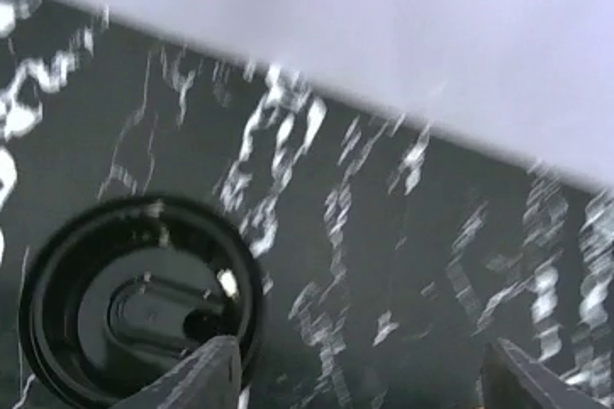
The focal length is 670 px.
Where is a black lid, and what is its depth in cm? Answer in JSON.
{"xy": [148, 277], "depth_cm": 26.7}
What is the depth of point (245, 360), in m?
0.245
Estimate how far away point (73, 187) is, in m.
0.344
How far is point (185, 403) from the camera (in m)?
0.105
